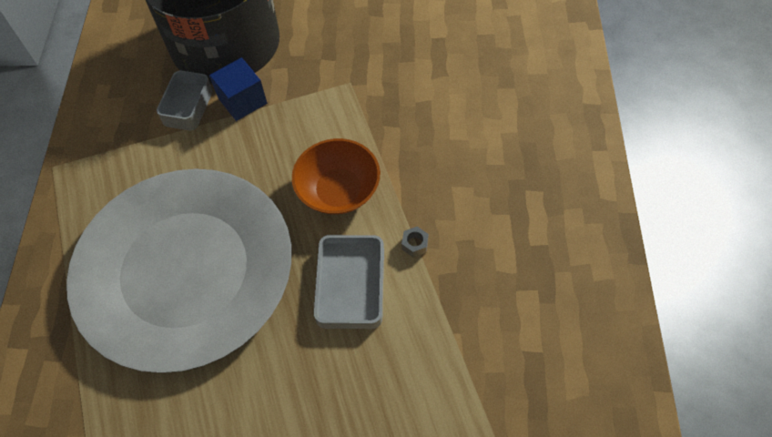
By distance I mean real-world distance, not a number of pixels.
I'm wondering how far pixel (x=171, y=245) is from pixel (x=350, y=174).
20.3 cm
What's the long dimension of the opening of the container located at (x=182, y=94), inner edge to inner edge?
6.3 cm
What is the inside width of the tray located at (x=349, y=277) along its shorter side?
6.0 cm
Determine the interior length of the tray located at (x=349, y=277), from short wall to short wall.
8.9 cm
